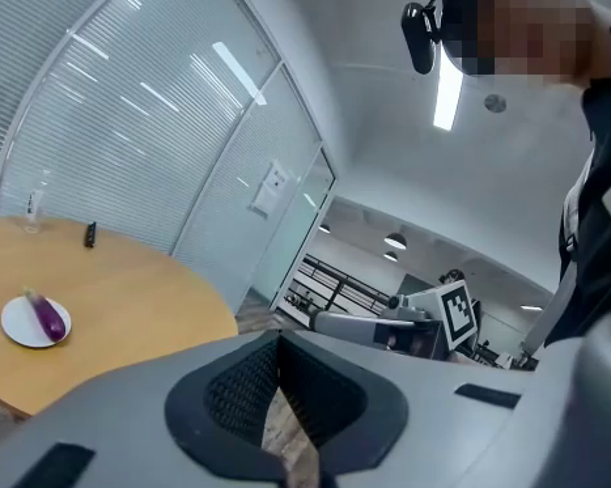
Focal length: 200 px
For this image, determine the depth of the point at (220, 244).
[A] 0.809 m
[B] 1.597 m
B
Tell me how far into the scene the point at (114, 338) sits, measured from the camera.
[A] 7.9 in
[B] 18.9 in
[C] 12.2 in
C
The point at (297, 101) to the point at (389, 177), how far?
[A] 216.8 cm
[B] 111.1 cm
A
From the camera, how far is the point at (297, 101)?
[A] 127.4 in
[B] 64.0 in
B
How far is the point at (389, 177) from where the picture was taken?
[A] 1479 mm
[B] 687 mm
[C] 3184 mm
C
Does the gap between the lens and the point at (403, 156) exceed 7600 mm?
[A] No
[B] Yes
A
